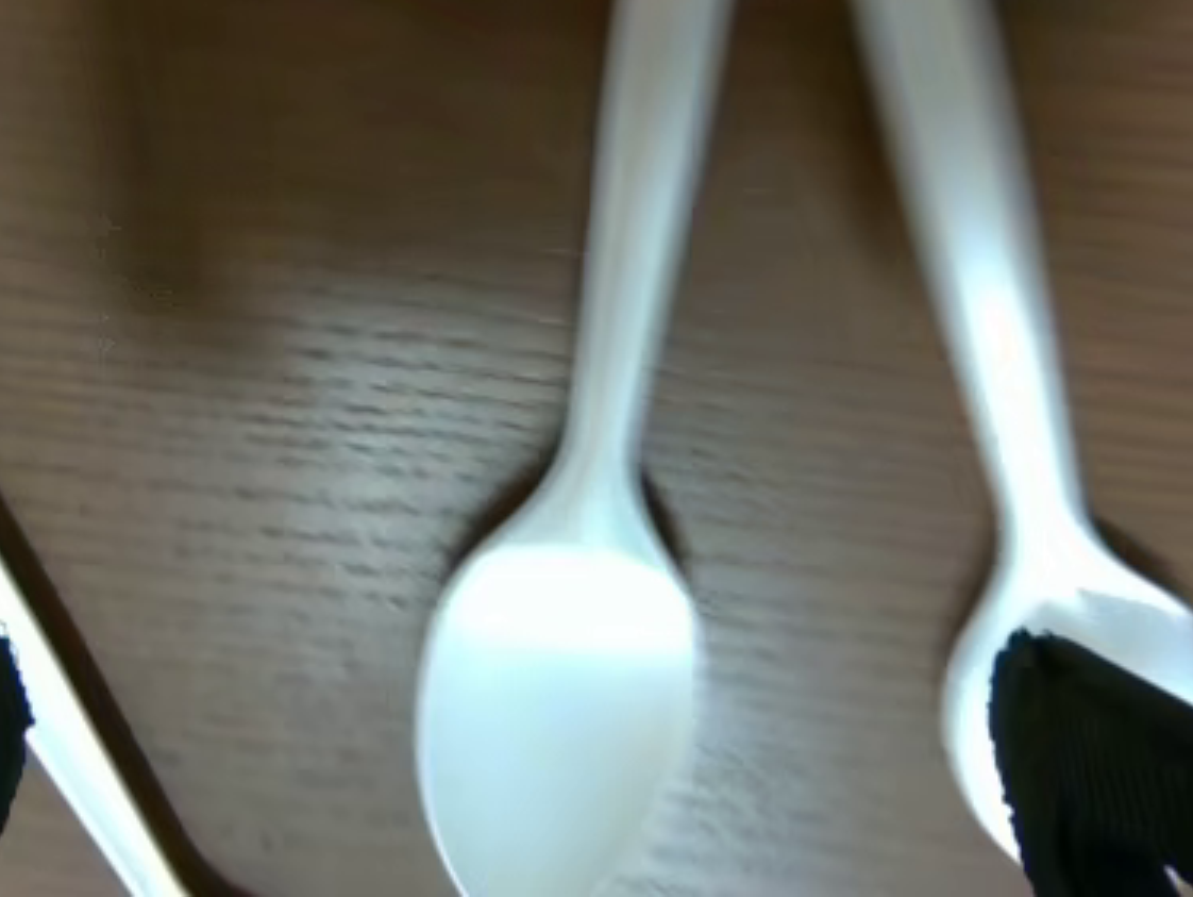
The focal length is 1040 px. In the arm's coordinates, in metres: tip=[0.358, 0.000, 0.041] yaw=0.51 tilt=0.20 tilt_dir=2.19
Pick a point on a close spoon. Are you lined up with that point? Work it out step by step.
Close spoon: at (563, 640)
Spot straight below the gripper: (499, 473)
Offset right in the image ≈ 0.009 m
Offset up in the image ≈ -0.019 m
Image right, in the arm's axes = (cos(yaw), sin(yaw)) = (cos(0.51), sin(0.51)) = (0.873, 0.488)
Image up, in the arm's axes = (-sin(yaw), cos(yaw)) = (-0.488, 0.873)
Move = offset right × image right + offset up × image up = 0.009 × (0.873, 0.488) + (-0.019) × (-0.488, 0.873) = (0.017, -0.012) m
Target = tip + move = (0.358, 0.000) + (0.017, -0.012) = (0.375, -0.012) m
Distance to move = √(0.017² + (-0.012)²) = 0.021 m
Lined up (within 0.02 m)? 0.021 ≥ 0.02, so no
